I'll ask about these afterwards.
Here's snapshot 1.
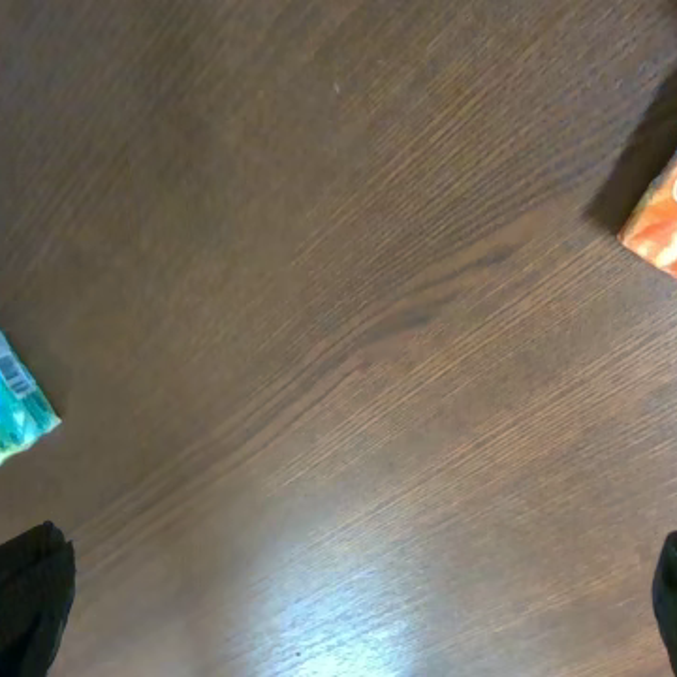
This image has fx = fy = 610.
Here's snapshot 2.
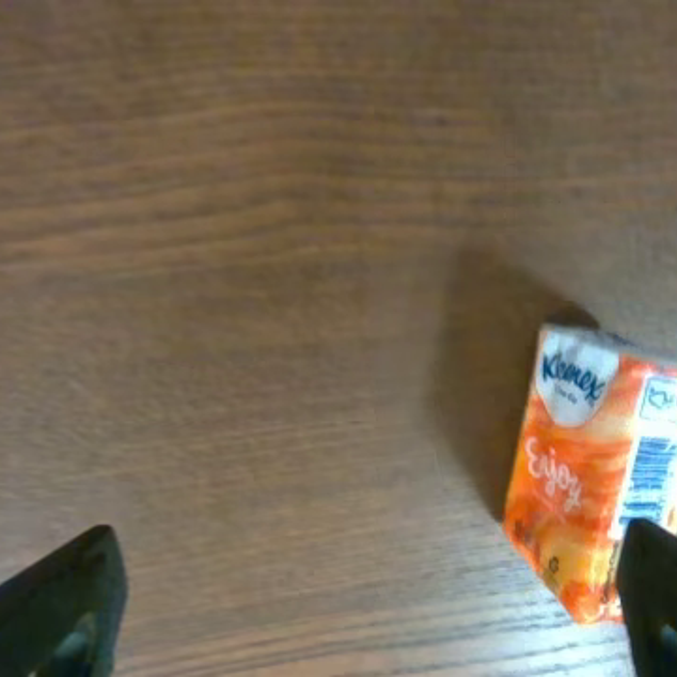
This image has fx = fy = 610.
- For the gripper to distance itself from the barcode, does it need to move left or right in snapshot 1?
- Right.
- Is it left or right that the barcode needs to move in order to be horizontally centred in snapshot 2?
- Left.
